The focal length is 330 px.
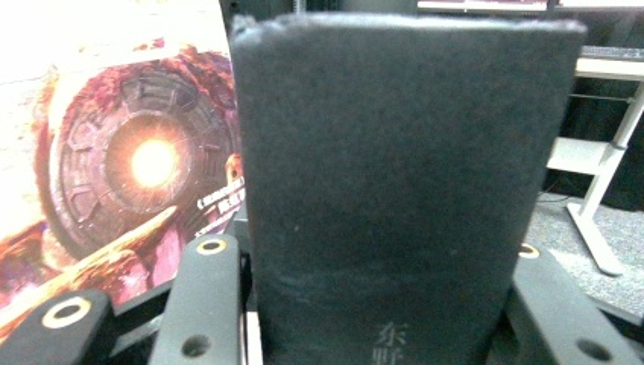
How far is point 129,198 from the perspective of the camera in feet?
0.518

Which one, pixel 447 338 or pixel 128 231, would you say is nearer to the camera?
pixel 447 338

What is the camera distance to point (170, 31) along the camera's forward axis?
0.553 ft

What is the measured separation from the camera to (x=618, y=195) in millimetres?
1603

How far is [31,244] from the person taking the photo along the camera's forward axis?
0.125m

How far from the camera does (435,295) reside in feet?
0.207

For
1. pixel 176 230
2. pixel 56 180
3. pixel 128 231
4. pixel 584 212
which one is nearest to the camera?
pixel 56 180

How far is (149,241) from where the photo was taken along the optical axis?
6.68 inches

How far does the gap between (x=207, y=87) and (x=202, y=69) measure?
10mm

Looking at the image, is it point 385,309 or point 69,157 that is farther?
point 69,157

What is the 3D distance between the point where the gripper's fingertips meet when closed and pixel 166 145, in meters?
0.111

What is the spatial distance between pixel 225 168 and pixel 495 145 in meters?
0.182

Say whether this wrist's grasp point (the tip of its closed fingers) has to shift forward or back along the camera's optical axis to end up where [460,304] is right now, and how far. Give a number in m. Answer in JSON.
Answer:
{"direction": "back", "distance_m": 0.048}

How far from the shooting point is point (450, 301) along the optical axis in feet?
0.210

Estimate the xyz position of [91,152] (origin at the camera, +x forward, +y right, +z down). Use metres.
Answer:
(0.141, -0.099, -0.013)

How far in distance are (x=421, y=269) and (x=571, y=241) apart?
1784 mm

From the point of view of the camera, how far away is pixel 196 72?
183mm

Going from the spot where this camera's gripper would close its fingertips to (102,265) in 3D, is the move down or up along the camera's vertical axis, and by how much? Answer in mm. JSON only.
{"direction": "down", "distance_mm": 31}

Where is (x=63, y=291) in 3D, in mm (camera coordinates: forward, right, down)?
(136, -107, 45)

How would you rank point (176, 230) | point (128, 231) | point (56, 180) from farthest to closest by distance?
point (176, 230), point (128, 231), point (56, 180)

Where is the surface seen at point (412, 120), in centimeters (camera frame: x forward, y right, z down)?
(5.1, 1.4, -0.9)

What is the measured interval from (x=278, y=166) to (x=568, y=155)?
1.799 metres

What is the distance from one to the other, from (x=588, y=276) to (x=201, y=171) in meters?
1.553

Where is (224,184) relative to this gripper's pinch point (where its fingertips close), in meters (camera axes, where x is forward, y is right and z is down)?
(0.099, -0.071, -0.005)

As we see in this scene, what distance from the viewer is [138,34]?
0.155m

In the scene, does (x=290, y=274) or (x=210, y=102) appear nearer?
(x=290, y=274)

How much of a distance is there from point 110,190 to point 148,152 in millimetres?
25
